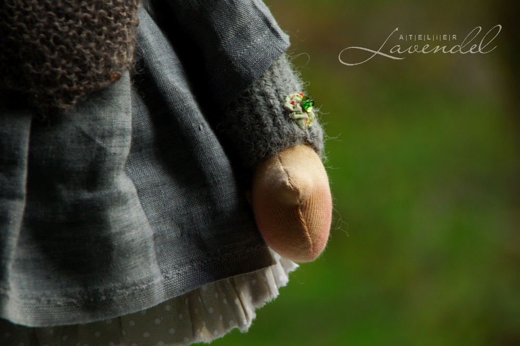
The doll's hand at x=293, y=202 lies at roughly 176 mm from the camera.
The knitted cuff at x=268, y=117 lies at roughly 184 mm from the camera.
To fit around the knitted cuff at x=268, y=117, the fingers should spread 34 mm.
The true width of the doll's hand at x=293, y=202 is 26 mm.
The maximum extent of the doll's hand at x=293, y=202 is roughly 38 mm.
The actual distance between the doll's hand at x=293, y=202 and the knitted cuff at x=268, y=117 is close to 30 mm.
